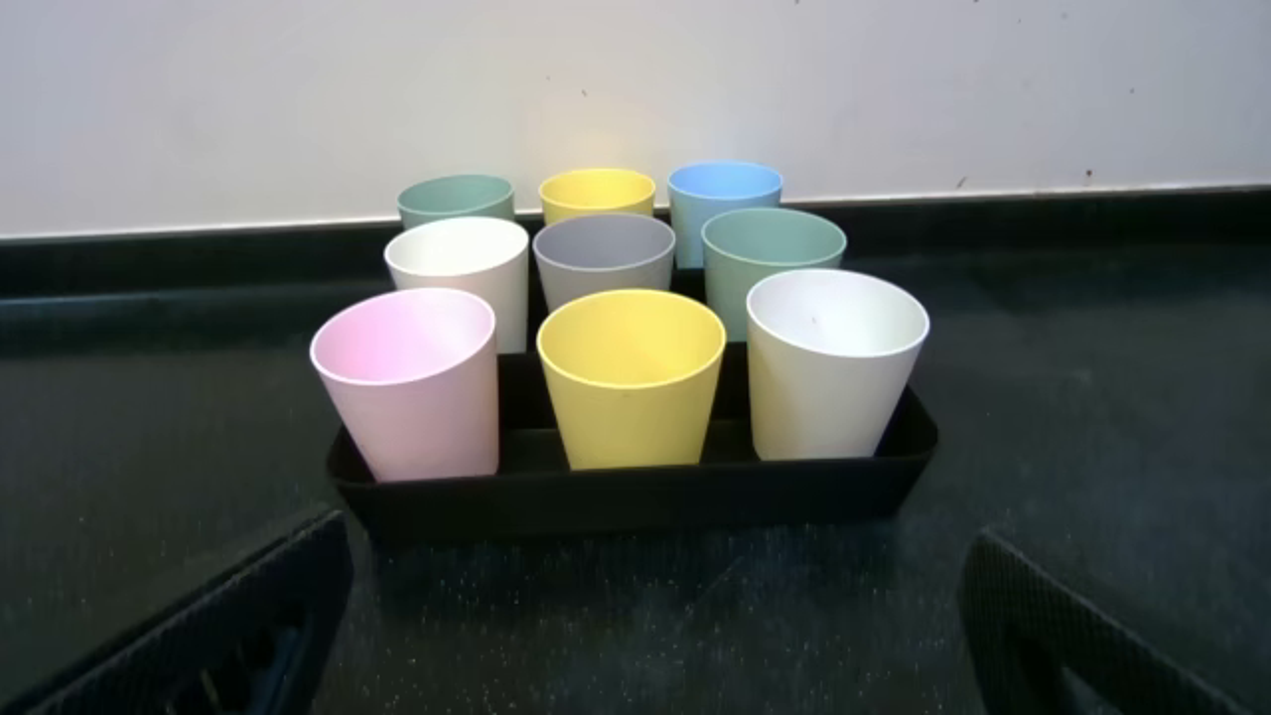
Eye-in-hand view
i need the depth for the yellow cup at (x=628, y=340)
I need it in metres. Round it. 0.29 metres.
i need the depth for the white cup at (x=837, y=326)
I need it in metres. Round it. 0.30 metres.
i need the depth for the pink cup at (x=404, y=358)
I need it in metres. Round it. 0.30 metres.
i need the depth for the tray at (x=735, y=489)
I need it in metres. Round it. 0.27 metres.
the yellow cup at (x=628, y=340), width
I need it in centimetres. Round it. 7 centimetres.
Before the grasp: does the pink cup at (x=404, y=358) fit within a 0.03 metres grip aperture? No.
